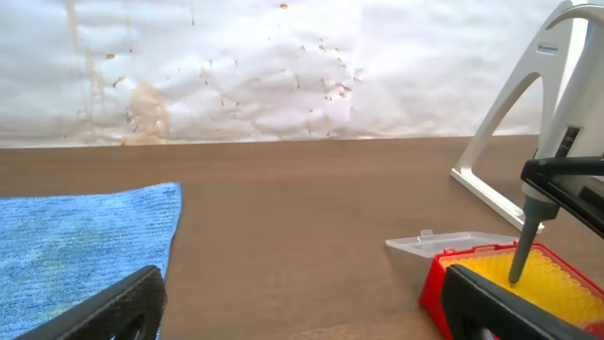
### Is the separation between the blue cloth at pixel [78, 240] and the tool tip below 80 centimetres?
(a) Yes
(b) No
a

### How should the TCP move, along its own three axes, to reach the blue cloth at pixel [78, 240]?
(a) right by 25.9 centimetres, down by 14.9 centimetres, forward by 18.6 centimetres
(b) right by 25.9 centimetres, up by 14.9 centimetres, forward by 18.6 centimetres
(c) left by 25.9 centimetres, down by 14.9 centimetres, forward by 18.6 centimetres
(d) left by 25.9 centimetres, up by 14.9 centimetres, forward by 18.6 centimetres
c

